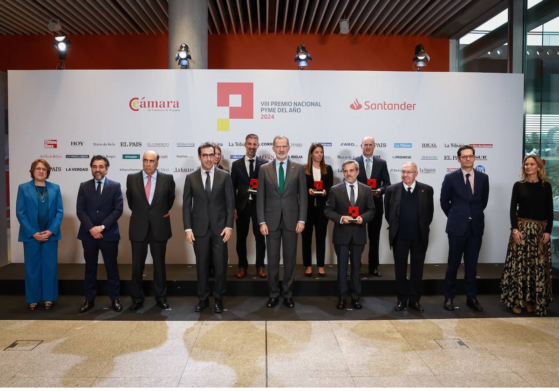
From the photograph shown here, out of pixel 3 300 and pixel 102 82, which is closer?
pixel 3 300

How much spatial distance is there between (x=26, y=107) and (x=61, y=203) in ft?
6.41

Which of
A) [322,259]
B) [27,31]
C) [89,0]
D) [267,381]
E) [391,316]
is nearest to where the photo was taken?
[267,381]

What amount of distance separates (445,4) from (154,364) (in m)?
6.65

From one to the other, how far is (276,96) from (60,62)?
2.98 metres

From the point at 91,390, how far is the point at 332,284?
288 centimetres

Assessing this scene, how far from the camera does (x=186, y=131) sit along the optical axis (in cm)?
551

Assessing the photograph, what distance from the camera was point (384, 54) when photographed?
27.0 ft

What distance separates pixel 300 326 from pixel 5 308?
9.95ft

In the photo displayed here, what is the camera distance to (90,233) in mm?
4148

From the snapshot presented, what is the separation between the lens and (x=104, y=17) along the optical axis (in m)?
7.35

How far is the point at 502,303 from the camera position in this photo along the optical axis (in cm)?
450

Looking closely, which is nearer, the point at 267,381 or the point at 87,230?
the point at 267,381

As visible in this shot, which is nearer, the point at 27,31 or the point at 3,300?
the point at 3,300

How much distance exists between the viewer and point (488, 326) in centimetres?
381

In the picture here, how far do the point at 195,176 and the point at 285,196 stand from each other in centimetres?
90

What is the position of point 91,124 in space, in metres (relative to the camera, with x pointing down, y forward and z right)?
(-0.92, 5.51, -2.46)

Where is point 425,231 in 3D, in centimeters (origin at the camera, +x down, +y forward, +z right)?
(34, 407, 141)

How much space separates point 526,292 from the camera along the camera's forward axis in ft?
13.6

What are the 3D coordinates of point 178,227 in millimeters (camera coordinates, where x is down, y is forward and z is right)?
(425, 5613, -1350)

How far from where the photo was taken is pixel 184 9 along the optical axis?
20.1ft

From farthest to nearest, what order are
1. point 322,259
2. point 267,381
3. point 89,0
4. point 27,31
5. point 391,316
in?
point 27,31 → point 89,0 → point 322,259 → point 391,316 → point 267,381

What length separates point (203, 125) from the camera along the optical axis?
5512 mm
